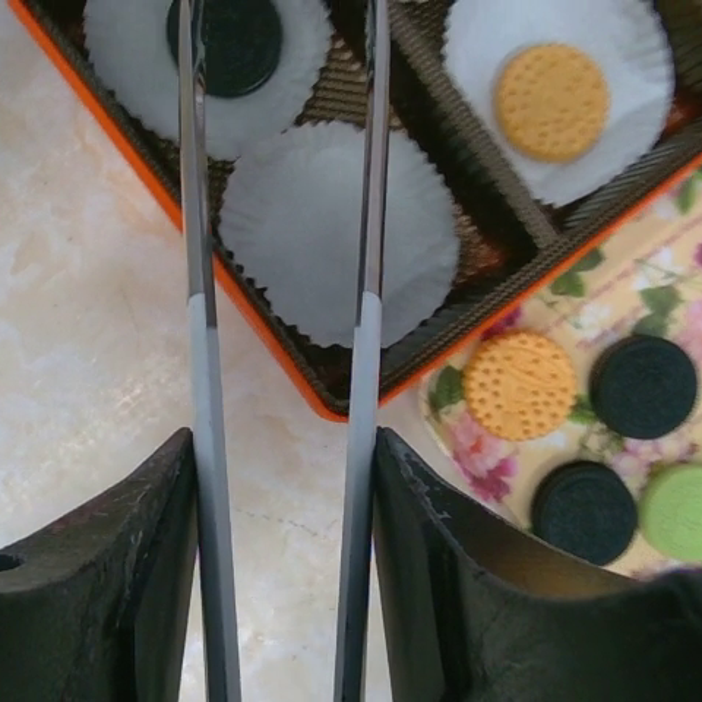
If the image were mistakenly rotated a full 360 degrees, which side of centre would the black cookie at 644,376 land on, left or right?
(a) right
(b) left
a
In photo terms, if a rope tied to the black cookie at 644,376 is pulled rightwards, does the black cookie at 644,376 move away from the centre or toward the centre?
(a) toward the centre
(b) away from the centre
b
